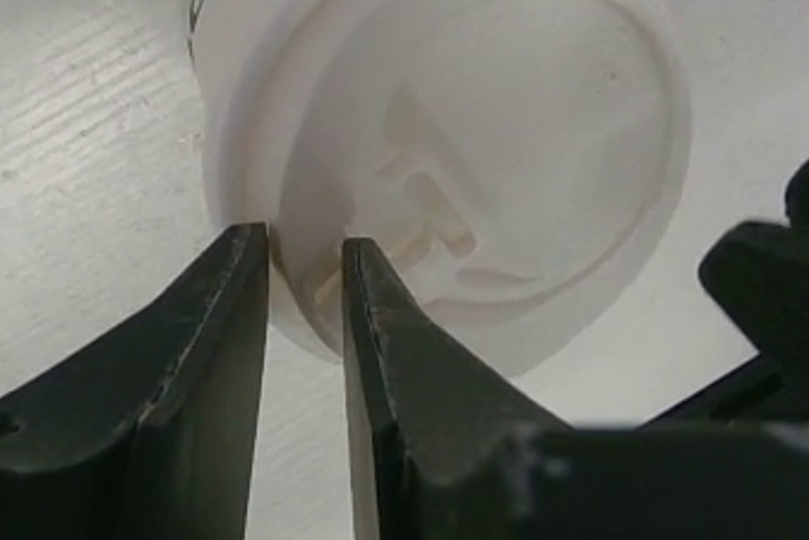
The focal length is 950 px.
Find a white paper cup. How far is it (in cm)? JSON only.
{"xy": [442, 78], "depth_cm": 14.6}
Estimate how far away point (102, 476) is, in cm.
5.4
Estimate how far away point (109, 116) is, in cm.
25.6
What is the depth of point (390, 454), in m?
0.068
